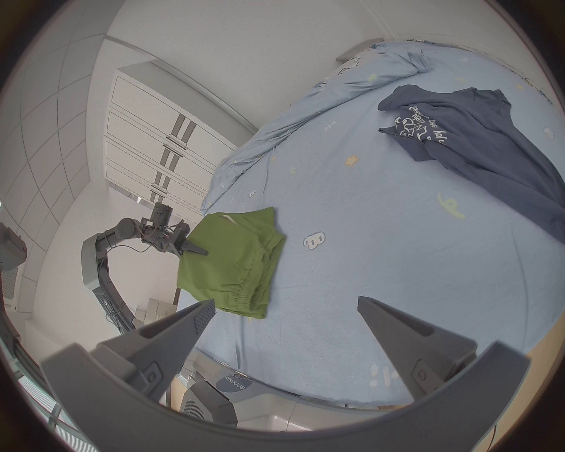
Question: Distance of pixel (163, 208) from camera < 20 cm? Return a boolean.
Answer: false

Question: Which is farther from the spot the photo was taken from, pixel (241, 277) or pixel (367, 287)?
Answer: Pixel (241, 277) is the farther one.

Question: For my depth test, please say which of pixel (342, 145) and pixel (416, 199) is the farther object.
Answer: It's pixel (342, 145).

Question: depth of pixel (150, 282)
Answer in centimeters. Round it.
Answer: The depth is 237 cm.

